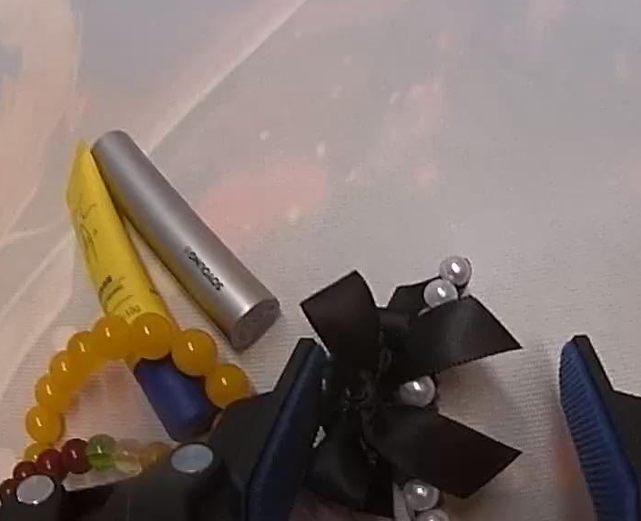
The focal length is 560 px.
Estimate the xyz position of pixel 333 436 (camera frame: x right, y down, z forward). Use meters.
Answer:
(0.002, 0.038, 0.118)

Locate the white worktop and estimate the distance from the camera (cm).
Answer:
(531,112), 16.3 cm

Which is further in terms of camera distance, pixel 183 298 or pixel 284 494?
pixel 183 298

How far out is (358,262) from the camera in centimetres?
15.7

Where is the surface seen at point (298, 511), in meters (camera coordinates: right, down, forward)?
(-0.007, 0.056, 0.117)

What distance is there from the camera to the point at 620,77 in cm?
16.2

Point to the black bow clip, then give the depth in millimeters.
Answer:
[401,414], 117 millimeters

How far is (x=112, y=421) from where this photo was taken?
153 mm

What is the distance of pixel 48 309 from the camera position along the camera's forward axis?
0.570 ft

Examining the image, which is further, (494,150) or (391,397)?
(494,150)

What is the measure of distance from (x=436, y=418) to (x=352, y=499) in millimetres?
26

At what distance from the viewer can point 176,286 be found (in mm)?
165

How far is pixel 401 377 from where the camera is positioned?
119mm

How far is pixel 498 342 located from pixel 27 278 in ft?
0.519

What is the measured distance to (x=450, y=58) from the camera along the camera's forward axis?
17.8cm

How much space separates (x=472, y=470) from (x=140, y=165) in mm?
128

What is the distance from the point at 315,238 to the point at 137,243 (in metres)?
0.057

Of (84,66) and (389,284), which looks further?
(84,66)

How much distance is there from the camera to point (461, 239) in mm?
153
